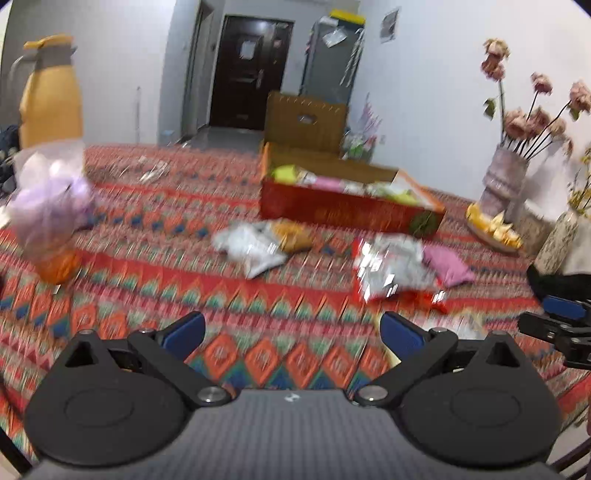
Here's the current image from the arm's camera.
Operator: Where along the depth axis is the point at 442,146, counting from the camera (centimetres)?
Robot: Roughly 119.2 centimetres from the viewpoint.
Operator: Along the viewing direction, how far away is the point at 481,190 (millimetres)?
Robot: Close to 918 millimetres.
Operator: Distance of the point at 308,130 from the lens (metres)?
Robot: 1.243 metres or so.
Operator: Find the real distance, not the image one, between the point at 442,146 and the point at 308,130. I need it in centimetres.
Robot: About 68.8 centimetres apart.
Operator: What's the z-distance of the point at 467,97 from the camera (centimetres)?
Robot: Approximately 96.0 centimetres.
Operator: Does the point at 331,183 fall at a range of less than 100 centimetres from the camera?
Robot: yes
